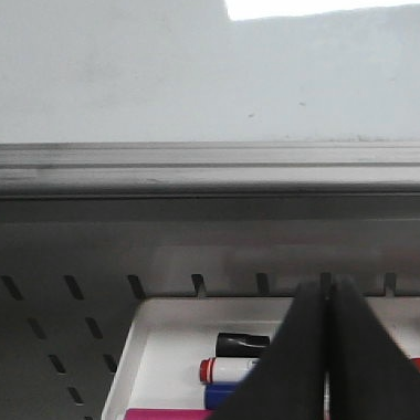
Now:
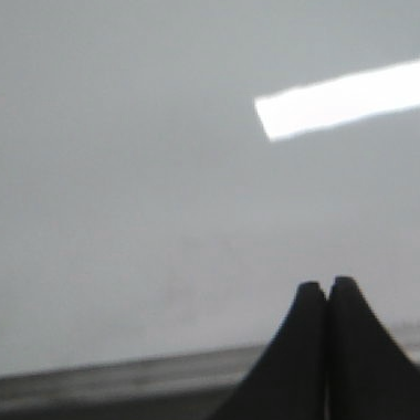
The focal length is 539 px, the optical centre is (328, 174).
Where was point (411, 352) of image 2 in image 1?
[363, 166]
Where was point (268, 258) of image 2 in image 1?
[210, 48]
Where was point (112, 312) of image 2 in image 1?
[14, 86]
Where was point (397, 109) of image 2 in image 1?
out of view
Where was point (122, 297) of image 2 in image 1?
[28, 71]
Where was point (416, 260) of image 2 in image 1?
[383, 70]
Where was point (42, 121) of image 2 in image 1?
out of view
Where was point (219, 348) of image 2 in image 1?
[141, 141]
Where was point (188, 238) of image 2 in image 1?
[115, 12]
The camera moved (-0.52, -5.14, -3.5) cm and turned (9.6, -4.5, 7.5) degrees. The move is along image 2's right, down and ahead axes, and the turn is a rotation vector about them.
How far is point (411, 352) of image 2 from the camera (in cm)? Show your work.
Same point in image 1: (363, 166)
Lens distortion: small
Corrected for the turn = (363, 166) rotated by (-9.6, 4.5, -7.5) degrees = (411, 250)
Parallax in y = 250 − 352 = -102 px
Pixels from centre = 250 − 174 = 76 px
Depth = (focal length × move down − pixels from centre × move ahead) / parallax = (539 × (-5.14) − 76 × (-3.5)) / (-102) = (-2770.46 − (-266)) / (-102) = -2504.46 / (-102) = 24.6 cm
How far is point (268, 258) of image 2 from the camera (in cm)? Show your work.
Same point in image 1: (210, 48)
Lens distortion: small
Corrected for the turn = (210, 48) rotated by (-9.6, 4.5, -7.5) degrees = (247, 154)
Parallax in y = 154 − 258 = -104 px
Pixels from centre = 154 − 174 = -20 px
Depth = (focal length × move down − pixels from centre × move ahead) / parallax = (539 × (-5.14) − (-20) × (-3.5)) / (-104) = (-2770.46 − 70) / (-104) = -2840.46 / (-104) = 27.3 cm
